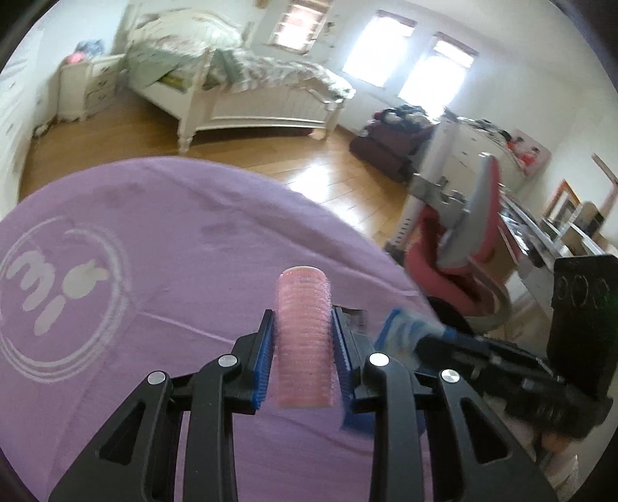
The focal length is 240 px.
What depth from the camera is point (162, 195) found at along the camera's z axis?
8.44 inches

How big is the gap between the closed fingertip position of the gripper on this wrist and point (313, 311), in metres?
0.020

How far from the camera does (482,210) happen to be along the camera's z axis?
19.62 inches

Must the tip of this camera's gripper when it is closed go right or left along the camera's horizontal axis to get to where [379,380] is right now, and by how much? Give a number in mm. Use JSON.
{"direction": "right", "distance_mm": 25}

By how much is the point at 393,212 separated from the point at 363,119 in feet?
6.486

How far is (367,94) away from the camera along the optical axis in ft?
9.287

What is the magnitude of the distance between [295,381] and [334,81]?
2576mm

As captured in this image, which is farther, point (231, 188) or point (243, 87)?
point (243, 87)

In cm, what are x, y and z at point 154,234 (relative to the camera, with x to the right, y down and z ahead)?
(-13.5, -2.1, 18.5)

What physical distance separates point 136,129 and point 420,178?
1.950 meters

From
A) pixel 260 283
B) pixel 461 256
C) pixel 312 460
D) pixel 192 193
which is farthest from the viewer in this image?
pixel 461 256

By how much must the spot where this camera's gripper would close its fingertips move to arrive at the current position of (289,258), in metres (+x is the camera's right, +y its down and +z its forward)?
(-0.014, -0.035, 0.105)

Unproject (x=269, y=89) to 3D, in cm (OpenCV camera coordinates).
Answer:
(-25.3, -124.8, 143.4)

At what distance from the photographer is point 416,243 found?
757mm

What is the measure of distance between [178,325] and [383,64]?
3959mm

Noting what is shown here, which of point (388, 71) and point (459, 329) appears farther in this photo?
point (388, 71)

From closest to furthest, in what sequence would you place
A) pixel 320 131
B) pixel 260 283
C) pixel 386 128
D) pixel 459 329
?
pixel 260 283 < pixel 459 329 < pixel 386 128 < pixel 320 131

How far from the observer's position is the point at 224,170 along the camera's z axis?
0.281m

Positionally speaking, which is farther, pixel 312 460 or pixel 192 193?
pixel 192 193

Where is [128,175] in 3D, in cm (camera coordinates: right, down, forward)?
(-20.1, -9.4, 20.7)

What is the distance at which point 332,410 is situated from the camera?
14.9 cm

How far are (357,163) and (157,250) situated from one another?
2.602 m

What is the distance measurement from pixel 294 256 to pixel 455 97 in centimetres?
354.0

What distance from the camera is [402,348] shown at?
0.451ft

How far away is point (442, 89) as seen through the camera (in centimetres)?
224.6

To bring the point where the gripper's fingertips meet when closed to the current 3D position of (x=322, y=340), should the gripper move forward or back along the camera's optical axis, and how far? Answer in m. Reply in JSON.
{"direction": "back", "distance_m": 0.024}

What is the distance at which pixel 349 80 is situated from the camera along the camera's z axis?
2.855 meters
